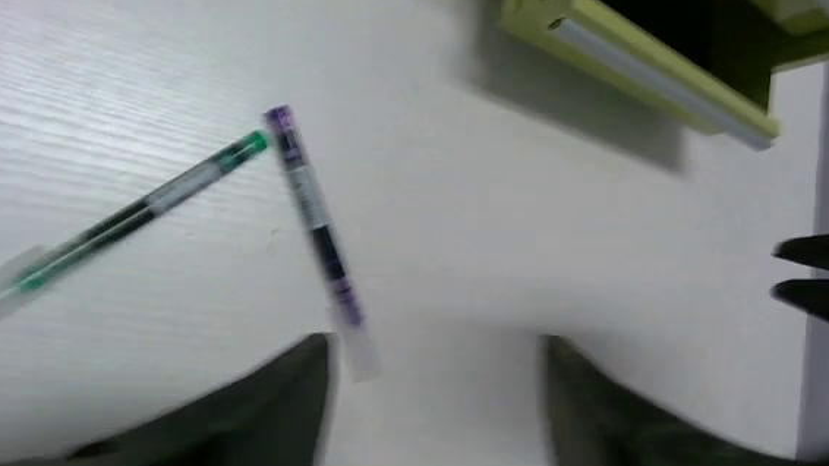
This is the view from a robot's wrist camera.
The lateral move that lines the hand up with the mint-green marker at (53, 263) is 14.8 cm to the left.
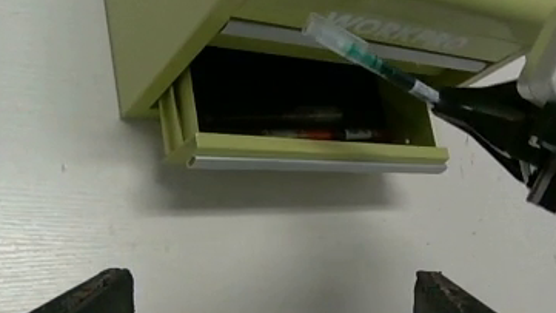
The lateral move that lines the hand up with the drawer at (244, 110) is 3.4 cm to the left.
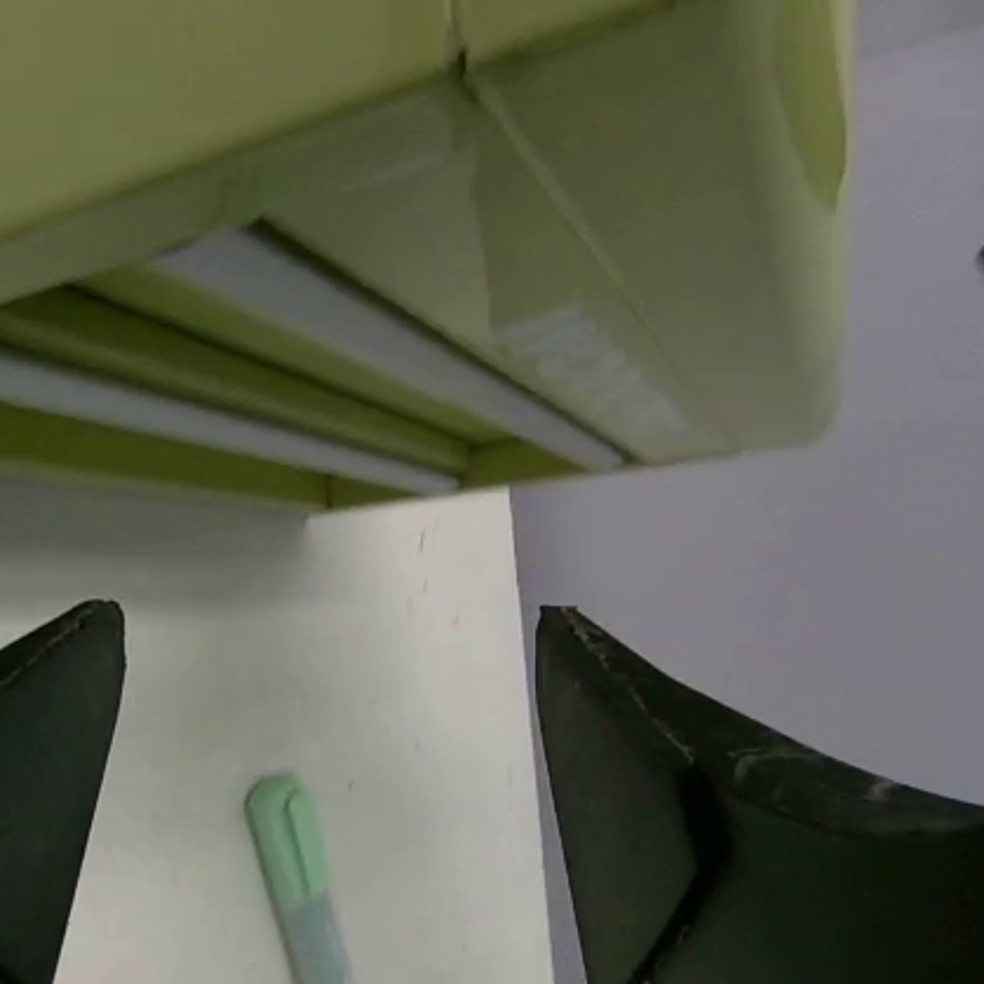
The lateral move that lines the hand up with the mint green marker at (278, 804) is 2.4 cm to the left.
